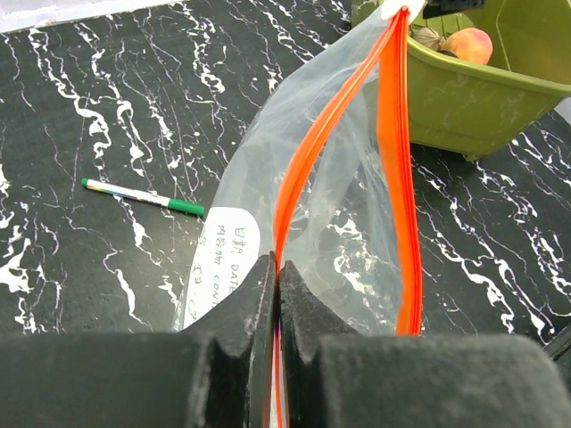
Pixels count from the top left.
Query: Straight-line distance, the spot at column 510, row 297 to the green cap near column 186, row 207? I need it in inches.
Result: around 16.0 in
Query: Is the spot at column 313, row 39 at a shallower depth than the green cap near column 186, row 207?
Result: no
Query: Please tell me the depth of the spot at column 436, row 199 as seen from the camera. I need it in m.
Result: around 0.521 m
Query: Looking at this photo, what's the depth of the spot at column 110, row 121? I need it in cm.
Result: around 47.5 cm
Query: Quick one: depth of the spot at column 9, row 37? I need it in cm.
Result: around 50.6 cm
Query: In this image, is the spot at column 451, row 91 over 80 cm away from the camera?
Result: no
